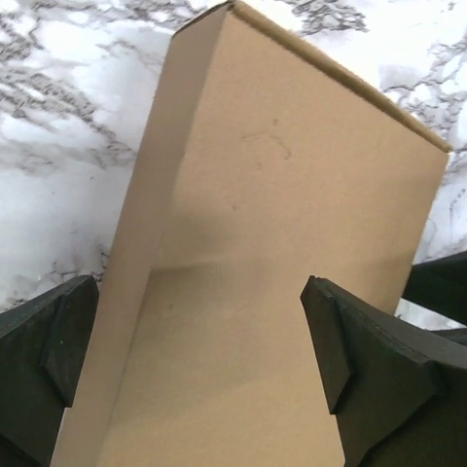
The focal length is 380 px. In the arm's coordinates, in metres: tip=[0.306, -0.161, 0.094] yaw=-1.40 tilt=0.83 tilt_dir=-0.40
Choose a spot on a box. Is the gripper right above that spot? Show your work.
Box: pixel (282, 172)
Spot straight below the gripper: (178, 274)
Error right in the picture ≈ 0.053 m
Error up in the picture ≈ 0.043 m
Picture right, in the arm's axes = (cos(yaw), sin(yaw)) = (cos(-1.40), sin(-1.40)) = (0.170, -0.985)
Picture up, in the arm's axes = (-sin(yaw), cos(yaw)) = (0.985, 0.170)
Move = error right * picture right + error up * picture up = 0.053 * (0.170, -0.985) + 0.043 * (0.985, 0.170) = (0.051, -0.045) m
Target = tip + move = (0.306, -0.161) + (0.051, -0.045) = (0.357, -0.206) m
Length of the move = sqrt(0.051^2 + (-0.045)^2) = 0.068 m
Lined up (within 0.02 m)? 0.068 >= 0.02, so no
